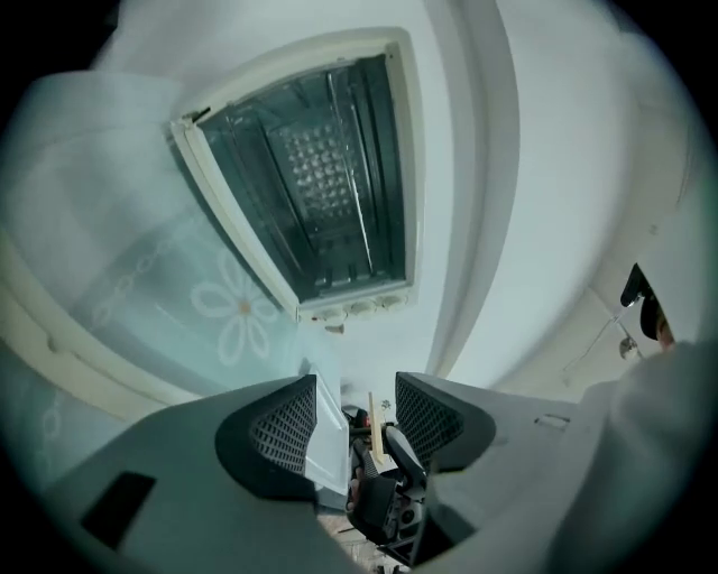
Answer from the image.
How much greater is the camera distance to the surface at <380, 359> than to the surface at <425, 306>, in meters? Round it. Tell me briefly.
0.32 m behind.

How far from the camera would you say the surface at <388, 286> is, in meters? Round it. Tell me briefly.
Around 0.31 m.

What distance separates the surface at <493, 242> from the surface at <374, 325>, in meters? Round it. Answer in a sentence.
That's roughly 0.73 m.

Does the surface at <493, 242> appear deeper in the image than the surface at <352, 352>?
No

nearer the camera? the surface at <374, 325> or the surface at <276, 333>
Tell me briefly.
The surface at <276, 333>.

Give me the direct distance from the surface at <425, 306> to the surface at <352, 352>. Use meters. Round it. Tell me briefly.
About 0.58 m, straight-line.

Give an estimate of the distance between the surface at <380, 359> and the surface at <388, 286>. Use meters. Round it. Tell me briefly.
Straight line: 1.13 m.

